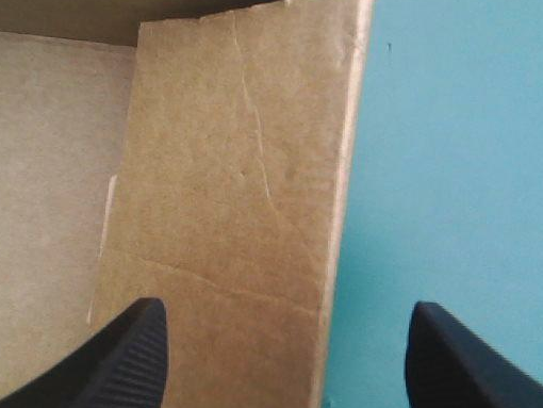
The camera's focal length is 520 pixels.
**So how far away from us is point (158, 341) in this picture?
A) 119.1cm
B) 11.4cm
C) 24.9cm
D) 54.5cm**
B

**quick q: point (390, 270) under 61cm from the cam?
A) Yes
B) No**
A

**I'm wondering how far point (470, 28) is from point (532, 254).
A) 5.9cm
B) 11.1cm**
B

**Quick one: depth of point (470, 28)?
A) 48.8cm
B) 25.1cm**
B

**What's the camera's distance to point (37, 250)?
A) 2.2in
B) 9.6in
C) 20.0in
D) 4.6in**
B

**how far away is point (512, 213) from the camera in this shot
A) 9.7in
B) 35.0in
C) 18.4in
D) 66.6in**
A

